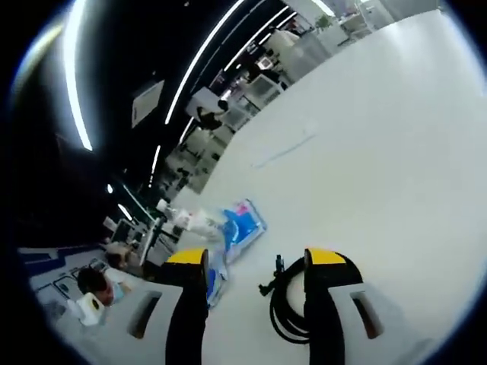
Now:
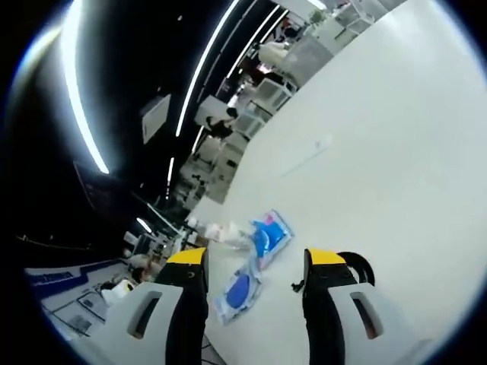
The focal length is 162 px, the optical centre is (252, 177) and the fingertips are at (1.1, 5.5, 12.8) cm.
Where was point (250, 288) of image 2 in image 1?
[215, 285]
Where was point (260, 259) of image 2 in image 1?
[227, 252]
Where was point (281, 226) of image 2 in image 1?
[253, 217]
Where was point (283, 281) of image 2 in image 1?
[250, 279]
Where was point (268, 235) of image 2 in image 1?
[238, 226]
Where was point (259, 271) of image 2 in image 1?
[225, 265]
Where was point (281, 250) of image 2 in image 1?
[251, 243]
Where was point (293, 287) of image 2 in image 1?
[260, 289]
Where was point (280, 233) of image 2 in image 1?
[252, 224]
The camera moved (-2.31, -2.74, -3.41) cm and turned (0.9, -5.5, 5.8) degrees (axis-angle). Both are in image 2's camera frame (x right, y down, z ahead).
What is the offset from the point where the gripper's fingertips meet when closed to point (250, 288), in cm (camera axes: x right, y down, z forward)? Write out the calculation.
Match in image 1: (215, 285)
Lens distortion: too large to triangulate
Depth by eye ≈ 30.2 cm
Right of the camera ≈ -0.5 cm
Down from the camera ≈ 25.2 cm
Offset = (right, down, depth) - fingertips = (-0.5, 25.2, 30.2) - (1.1, 5.5, 12.8) = (-1.6, 19.7, 17.4) cm
Is that point where the fingertips would close? no
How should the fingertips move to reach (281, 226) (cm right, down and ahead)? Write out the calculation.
Match in image 1: (253, 217)
Lens distortion: small
Without the rotation = (253, 217) rotated by (-0.9, 5.5, -5.8) degrees = (273, 219)
Disparity in x = 273 - 281 = -8 px, too small to triangulate
Depth by eye ≈ 34.8 cm
Right of the camera ≈ 6.4 cm
Down from the camera ≈ 11.0 cm
Offset = (right, down, depth) - fingertips = (6.4, 11.0, 34.8) - (1.1, 5.5, 12.8) = (5.3, 5.5, 22.0) cm
Is that point where the fingertips would close? no
